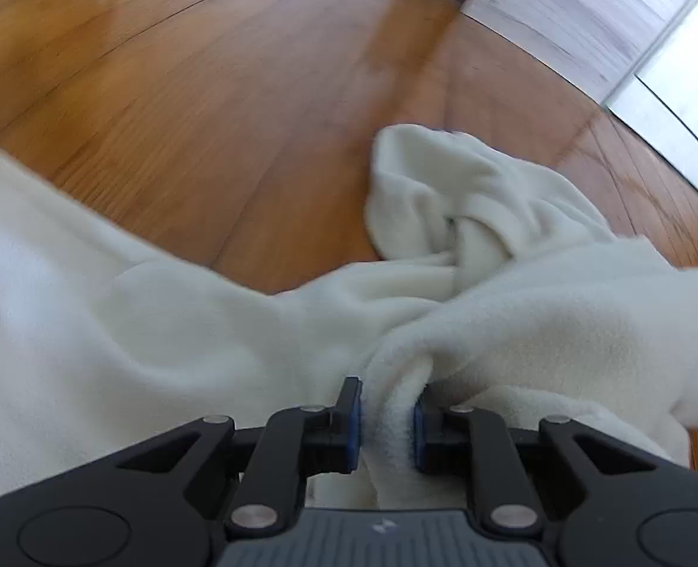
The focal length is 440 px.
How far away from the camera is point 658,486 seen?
57mm

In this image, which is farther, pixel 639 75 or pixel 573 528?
pixel 639 75

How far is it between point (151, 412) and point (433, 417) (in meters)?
0.120

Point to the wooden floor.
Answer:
(198,96)

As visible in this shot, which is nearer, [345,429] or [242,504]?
[242,504]

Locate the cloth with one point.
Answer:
(459,197)

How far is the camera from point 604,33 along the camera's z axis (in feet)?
2.572

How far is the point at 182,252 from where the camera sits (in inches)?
9.48

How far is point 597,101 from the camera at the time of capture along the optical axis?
3.010ft

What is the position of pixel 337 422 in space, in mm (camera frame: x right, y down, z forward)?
(-3, 34, 105)

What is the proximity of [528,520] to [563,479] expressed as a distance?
0.019m

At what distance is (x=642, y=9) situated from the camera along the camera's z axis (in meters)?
0.702

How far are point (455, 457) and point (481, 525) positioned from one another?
0.037 m

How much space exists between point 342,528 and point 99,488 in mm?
43

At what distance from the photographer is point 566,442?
78 millimetres

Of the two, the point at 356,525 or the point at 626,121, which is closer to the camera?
the point at 356,525

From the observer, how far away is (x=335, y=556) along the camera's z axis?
5.3cm

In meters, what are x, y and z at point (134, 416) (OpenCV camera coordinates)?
(-0.090, 0.054, 0.162)

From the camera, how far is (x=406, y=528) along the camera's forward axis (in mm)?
59

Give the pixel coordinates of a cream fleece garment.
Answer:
(79,298)
